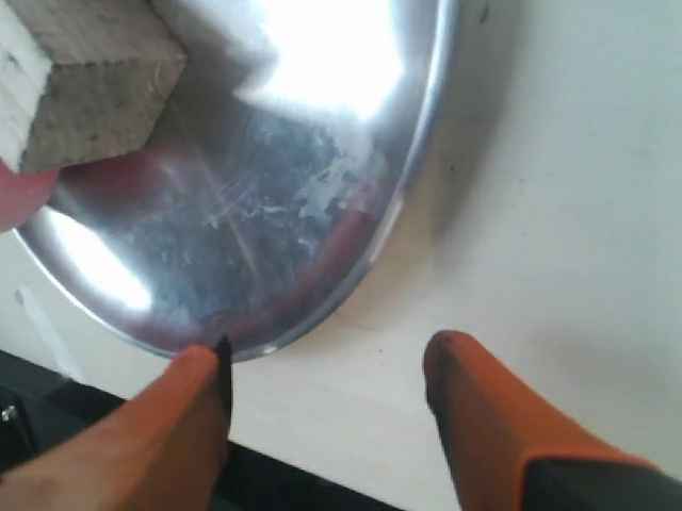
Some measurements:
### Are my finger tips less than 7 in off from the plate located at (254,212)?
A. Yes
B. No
A

